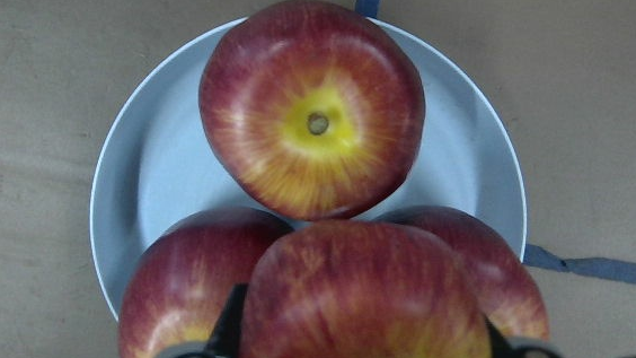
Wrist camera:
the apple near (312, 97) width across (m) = 0.07
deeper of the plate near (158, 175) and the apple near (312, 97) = plate
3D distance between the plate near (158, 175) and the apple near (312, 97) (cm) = 10
